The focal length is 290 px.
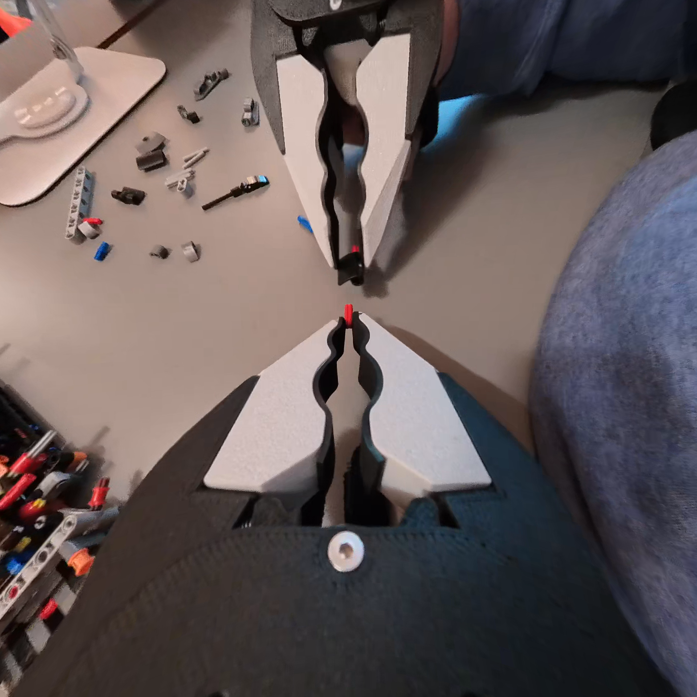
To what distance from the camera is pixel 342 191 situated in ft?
0.767

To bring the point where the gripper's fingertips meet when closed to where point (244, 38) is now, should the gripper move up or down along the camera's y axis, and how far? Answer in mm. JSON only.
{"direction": "up", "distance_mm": 339}

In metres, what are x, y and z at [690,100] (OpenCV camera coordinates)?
(0.245, -0.178, 0.209)

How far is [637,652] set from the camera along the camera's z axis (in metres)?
0.042

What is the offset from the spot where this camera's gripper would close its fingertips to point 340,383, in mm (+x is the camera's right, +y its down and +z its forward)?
(-5, 37, 26)

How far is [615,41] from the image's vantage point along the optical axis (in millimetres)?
211

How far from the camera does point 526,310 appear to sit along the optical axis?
0.182 meters

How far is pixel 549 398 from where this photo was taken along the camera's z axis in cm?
14.9

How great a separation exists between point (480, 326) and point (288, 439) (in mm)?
150

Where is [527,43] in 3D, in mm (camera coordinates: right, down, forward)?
(127, -216, 207)

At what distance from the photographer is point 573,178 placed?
0.702ft

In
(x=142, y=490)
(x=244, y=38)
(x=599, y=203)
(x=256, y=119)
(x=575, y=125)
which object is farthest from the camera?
(x=244, y=38)

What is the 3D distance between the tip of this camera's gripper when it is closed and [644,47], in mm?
303

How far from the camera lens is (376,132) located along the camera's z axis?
14.5 centimetres

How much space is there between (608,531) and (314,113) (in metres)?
0.227

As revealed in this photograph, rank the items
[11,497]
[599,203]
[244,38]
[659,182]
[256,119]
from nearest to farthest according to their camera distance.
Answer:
[11,497] < [659,182] < [599,203] < [256,119] < [244,38]

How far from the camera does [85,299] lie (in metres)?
0.221

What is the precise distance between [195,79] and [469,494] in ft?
1.478

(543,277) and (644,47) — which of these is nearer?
(543,277)

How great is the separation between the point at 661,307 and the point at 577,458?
69 millimetres

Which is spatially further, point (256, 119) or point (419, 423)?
point (256, 119)

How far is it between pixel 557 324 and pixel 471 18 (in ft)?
0.667

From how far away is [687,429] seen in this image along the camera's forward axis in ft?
0.305

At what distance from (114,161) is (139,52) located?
0.622ft

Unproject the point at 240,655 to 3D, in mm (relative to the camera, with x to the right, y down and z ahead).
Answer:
(-14, 41, 39)

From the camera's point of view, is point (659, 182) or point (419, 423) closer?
point (419, 423)

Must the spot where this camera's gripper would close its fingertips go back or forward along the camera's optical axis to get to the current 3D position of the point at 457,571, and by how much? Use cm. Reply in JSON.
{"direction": "back", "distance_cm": 10.5}
